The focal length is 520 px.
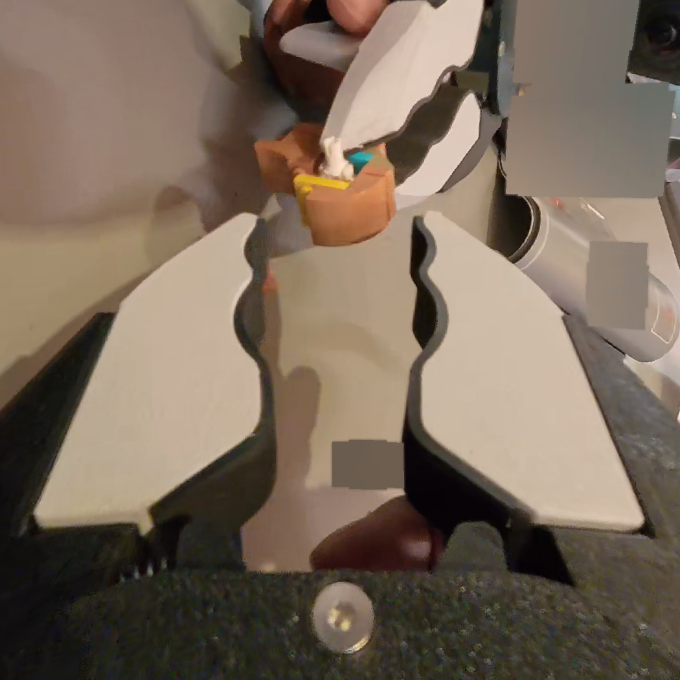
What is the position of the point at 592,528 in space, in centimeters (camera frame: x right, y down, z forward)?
(3.0, 2.1, 6.6)

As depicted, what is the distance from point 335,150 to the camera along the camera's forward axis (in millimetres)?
138

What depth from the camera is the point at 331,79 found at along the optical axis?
0.21 metres

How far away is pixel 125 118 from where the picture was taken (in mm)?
191

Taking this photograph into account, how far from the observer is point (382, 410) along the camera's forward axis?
0.722 ft

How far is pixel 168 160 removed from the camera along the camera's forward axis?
19.6 cm

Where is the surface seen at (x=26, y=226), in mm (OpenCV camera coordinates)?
(-98, -37, 158)

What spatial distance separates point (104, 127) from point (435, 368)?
0.17 metres

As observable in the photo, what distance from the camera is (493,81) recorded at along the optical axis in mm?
202

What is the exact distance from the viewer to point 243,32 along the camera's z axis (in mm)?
247

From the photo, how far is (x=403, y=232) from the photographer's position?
0.880 feet

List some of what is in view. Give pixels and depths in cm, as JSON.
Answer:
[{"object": "assembly", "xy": [351, 208], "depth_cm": 13.8}]
